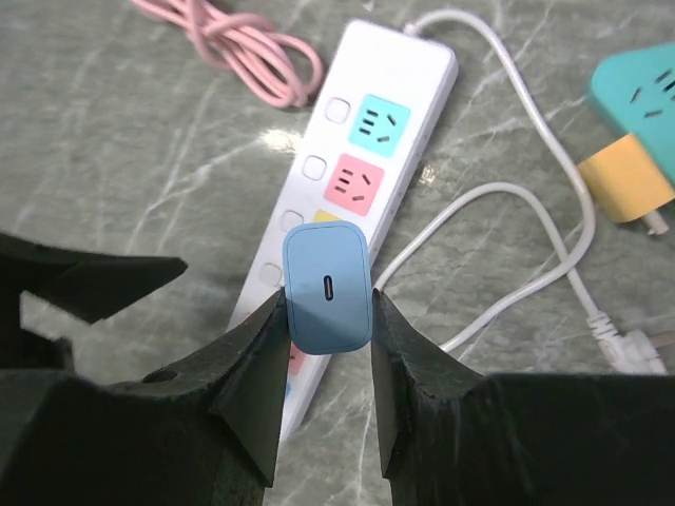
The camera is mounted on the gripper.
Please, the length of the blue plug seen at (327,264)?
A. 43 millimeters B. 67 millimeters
A
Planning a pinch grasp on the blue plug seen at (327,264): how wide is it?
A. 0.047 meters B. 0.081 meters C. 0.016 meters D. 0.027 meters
D
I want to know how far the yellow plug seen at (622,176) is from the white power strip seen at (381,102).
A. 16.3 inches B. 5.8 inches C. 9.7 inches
B
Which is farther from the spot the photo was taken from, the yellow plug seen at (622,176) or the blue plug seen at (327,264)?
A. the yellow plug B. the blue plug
A
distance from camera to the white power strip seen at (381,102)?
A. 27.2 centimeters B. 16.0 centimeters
A
